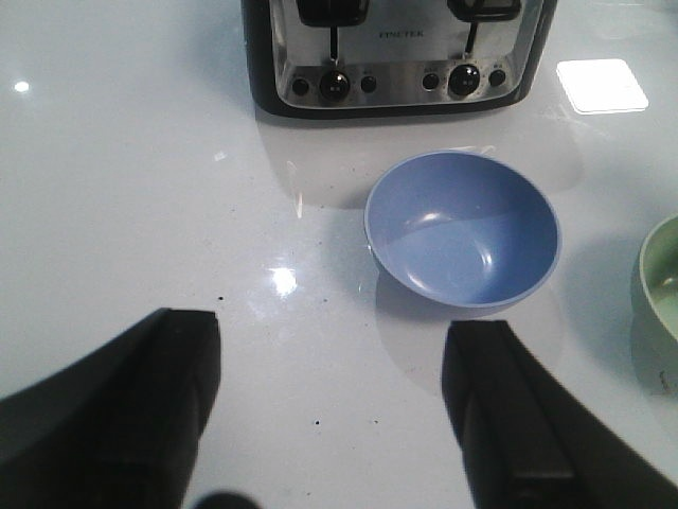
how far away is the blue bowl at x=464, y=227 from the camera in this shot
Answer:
It's roughly 418 mm from the lens.
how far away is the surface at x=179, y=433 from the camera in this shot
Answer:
It's roughly 83 mm from the lens.
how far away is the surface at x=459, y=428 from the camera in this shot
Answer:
It's roughly 99 mm from the lens.
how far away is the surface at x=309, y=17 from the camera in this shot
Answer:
It's roughly 390 mm from the lens.
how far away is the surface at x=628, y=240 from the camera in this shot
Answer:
It's roughly 423 mm from the lens.
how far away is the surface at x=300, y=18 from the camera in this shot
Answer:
It's roughly 392 mm from the lens.
